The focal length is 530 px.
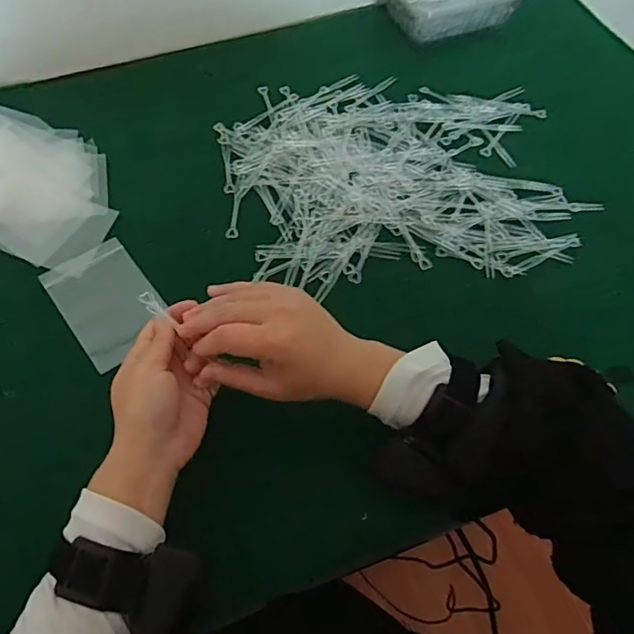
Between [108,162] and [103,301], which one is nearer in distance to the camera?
[103,301]

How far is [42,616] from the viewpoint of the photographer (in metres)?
0.292

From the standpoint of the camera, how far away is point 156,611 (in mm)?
306

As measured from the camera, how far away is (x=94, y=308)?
463 millimetres

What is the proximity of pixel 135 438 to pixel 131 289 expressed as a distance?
181 mm

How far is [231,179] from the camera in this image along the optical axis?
0.551m

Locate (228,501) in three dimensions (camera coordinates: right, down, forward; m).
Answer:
(-0.115, 0.241, 0.669)

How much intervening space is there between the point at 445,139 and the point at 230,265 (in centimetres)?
28.1

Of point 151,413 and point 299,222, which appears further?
point 299,222

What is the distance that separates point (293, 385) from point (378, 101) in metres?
0.399

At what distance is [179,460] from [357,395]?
133 mm

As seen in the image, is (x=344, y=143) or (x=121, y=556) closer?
(x=121, y=556)

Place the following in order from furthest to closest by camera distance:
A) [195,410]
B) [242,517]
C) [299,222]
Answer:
[242,517] > [299,222] > [195,410]

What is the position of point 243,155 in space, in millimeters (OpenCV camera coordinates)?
(-79, -170, 567)

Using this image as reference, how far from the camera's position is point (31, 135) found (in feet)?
1.781

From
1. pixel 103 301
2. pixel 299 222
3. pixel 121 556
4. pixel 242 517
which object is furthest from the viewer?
pixel 242 517

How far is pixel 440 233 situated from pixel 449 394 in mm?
207

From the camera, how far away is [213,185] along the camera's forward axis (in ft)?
1.797

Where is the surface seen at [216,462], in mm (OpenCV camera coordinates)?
(-132, 192, 676)

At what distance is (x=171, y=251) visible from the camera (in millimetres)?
503

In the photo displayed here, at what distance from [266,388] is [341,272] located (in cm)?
17.0

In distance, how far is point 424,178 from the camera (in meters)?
0.563

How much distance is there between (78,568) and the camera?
0.980 feet
